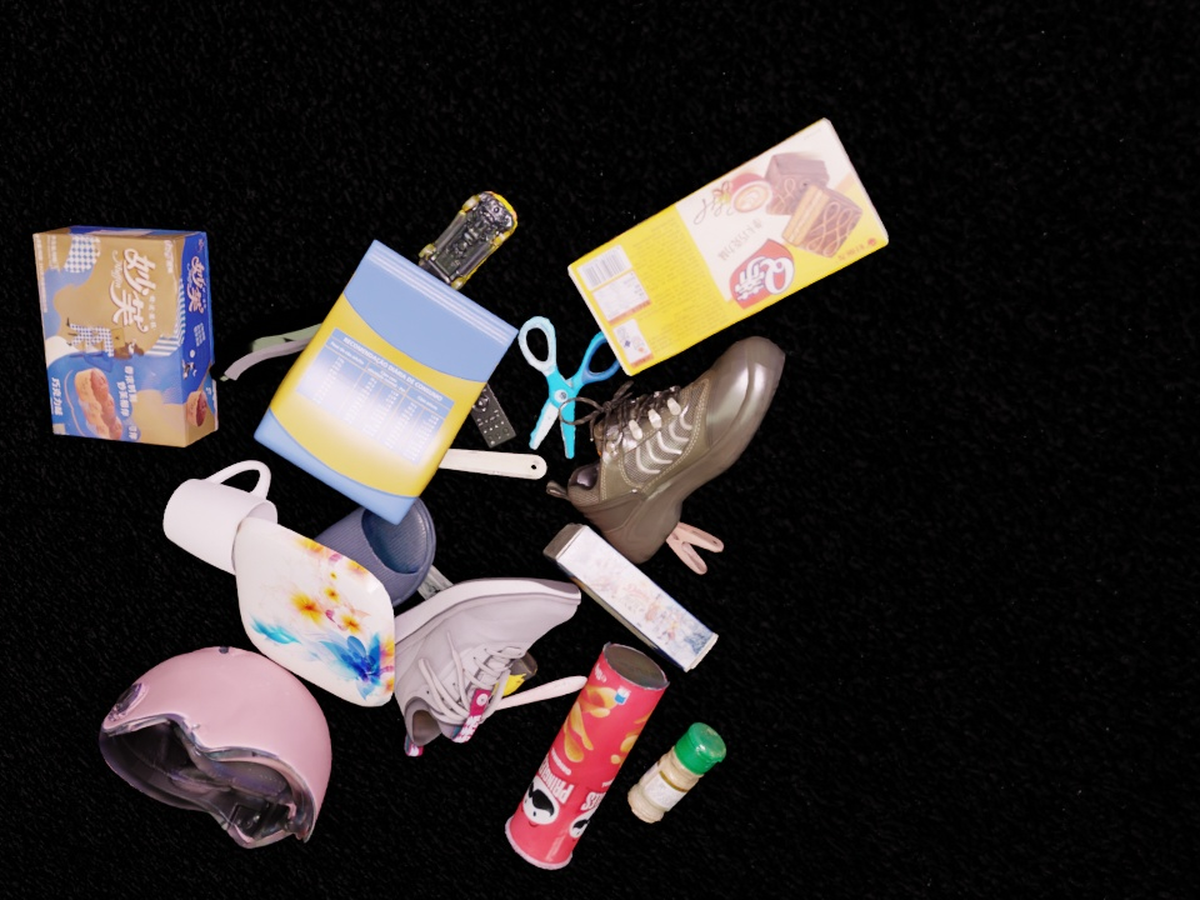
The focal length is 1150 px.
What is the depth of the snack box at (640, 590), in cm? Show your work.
Edge pixels: (556, 534), (704, 658)
Real span parallel to the image plane ≈ 17.0 cm
Span in pixels = √((704 - 556)² + (658 - 534)²) = 193 px
Distance from the camera = focal length · real span / span in pixels = 1150 · 17.0 / 193 = 101.3 cm
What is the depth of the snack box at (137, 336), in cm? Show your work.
Edge pixels: (125, 228), (125, 441)
Real span parallel to the image plane ≈ 21.1 cm
Span in pixels = 441 - 228 = 213 px
Distance from the camera = focal length · real span / span in pixels = 1150 · 21.1 / 213 = 113.9 cm
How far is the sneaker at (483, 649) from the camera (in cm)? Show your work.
Edge pixels: (394, 680), (584, 680)
Real span parallel to the image plane ≈ 17.4 cm
Span in pixels = 584 - 394 = 190 px
Distance from the camera = focal length · real span / span in pixels = 1150 · 17.4 / 190 = 105.3 cm
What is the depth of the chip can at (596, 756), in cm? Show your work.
Edge pixels: (643, 652), (526, 861)
Real span parallel to the image plane ≈ 23.3 cm
Span in pixels = √((643 - 526)² + (861 - 652)²) = 240 px
Distance from the camera = focal length · real span / span in pixels = 1150 · 23.3 / 240 = 111.6 cm
